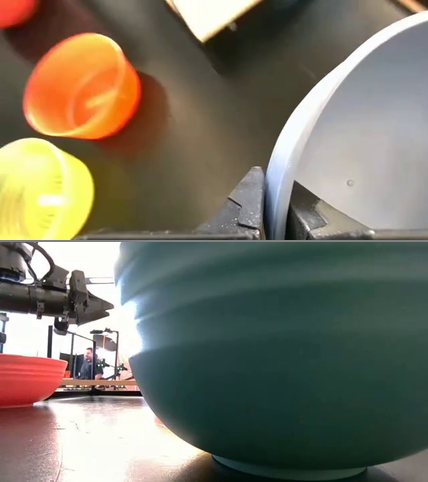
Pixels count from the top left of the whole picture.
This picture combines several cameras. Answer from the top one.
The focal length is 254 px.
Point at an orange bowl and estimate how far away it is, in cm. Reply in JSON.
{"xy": [82, 85], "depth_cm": 30.9}
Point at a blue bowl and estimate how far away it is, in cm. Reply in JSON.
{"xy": [387, 139], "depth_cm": 12.9}
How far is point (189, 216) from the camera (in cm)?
23.5
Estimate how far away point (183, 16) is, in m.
0.253
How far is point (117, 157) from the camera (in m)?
0.274
